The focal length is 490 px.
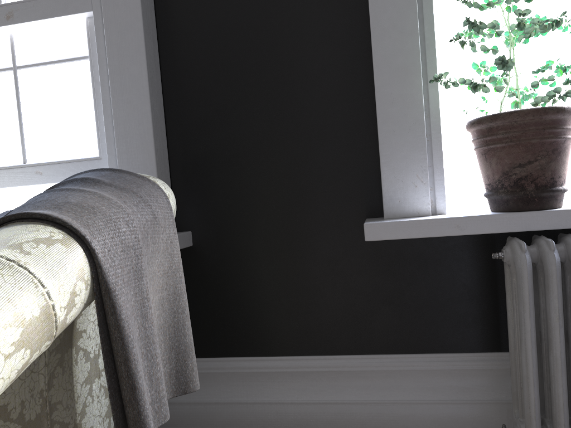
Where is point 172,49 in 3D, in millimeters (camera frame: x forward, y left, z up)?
(2200, 505, 775)

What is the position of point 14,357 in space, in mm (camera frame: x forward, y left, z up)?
(675, 370, -182)

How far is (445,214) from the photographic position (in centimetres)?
190

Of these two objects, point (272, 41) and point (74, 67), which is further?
point (74, 67)

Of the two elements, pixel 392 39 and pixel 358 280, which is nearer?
pixel 392 39

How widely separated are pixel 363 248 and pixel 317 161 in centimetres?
42

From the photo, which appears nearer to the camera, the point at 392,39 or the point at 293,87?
the point at 392,39

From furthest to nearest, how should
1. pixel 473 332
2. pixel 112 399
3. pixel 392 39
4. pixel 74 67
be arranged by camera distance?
pixel 74 67
pixel 473 332
pixel 392 39
pixel 112 399

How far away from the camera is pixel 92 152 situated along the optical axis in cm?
227

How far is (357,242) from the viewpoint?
2.10 meters

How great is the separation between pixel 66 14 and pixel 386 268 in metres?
1.77

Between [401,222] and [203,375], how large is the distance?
116 centimetres

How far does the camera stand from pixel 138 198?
1089 millimetres

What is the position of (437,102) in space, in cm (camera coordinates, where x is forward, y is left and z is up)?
(190, -58, 47)

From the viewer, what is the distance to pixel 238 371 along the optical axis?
2216 mm

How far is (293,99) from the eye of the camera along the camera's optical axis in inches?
83.2

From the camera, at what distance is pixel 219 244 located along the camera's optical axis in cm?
222

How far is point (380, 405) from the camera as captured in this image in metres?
2.10

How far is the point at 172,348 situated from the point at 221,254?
3.46 ft

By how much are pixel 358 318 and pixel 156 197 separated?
4.03 ft

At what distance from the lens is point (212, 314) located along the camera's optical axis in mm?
2245

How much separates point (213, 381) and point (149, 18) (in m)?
1.63

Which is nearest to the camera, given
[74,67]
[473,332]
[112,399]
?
[112,399]
